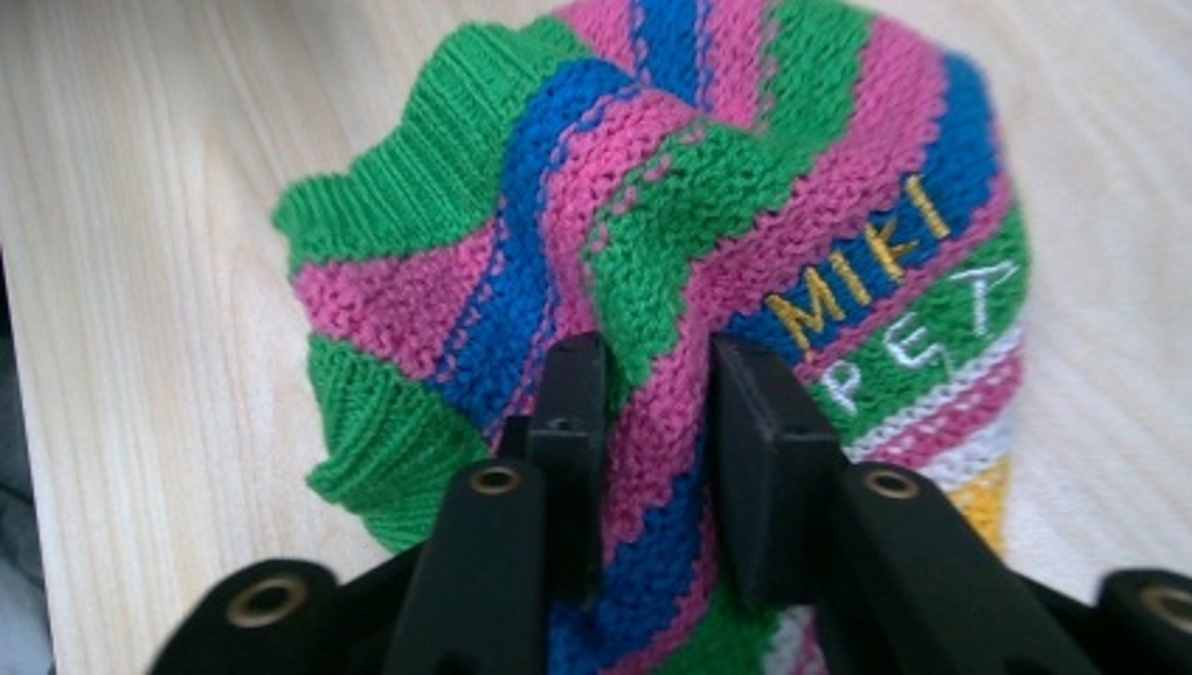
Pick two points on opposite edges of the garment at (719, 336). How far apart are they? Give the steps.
True size ≈ 10.8 cm
Edges: (313, 336), (1019, 336)
Apparent size = 1019 − 313 = 706 px
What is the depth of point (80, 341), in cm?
16.4
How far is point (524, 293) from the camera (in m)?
0.097
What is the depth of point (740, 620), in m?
0.087
